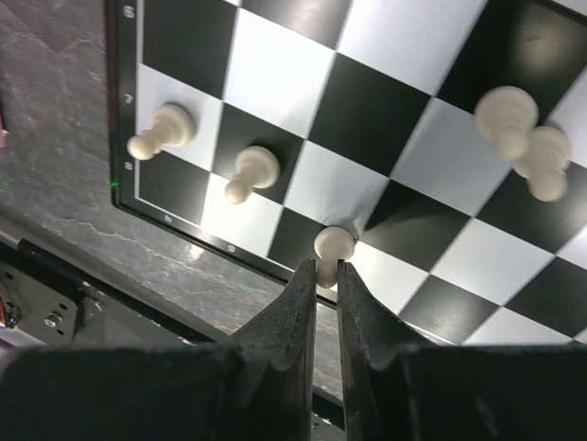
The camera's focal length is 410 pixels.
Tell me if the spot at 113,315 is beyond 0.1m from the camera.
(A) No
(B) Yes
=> B
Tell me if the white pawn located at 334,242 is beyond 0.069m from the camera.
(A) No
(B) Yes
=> B
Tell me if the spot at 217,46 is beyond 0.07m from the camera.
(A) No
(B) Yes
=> B
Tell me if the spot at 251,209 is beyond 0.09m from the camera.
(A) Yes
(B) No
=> A
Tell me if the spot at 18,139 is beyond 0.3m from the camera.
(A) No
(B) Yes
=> A
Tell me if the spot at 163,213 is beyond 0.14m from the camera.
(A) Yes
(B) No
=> A
